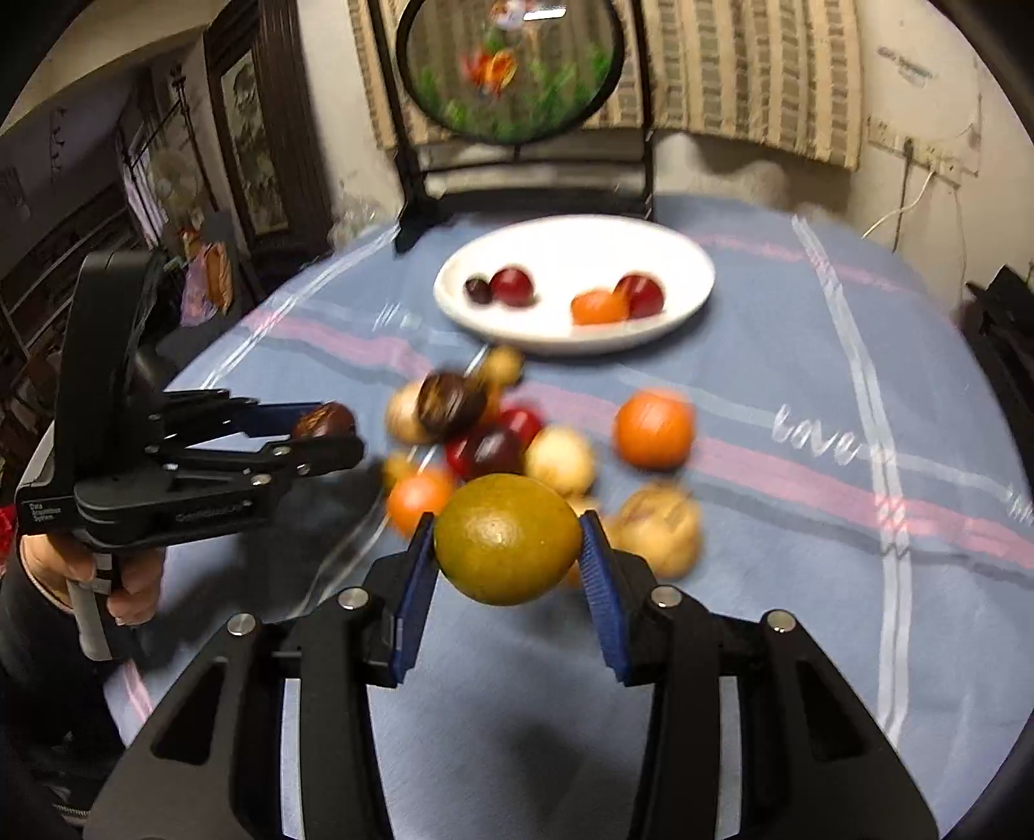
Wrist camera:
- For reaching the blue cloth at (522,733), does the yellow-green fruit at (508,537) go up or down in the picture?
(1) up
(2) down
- 2
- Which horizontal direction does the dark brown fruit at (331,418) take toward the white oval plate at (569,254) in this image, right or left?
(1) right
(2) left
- 1
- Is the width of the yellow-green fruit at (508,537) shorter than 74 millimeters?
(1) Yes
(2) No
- 1
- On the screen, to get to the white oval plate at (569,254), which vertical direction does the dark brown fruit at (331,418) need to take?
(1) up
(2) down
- 1
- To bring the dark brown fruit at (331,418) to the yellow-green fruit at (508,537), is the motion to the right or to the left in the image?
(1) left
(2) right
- 2
